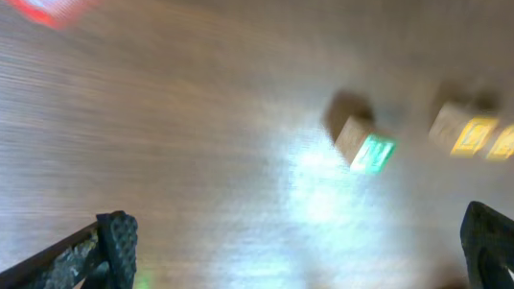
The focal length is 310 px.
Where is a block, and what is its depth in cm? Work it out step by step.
Location: (363, 144)
Edge pixels: (341, 133), (385, 161)
Size in the image = sqrt((385 - 341)^2 + (161 - 133)^2) = 52 px
Real size ≈ 4.5 cm
Depth = focal length * real size / size in the image = 310 * 4.5 / 52 = 26.8 cm
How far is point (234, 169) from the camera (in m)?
0.248
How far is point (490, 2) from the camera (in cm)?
24.1
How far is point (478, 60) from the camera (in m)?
0.265
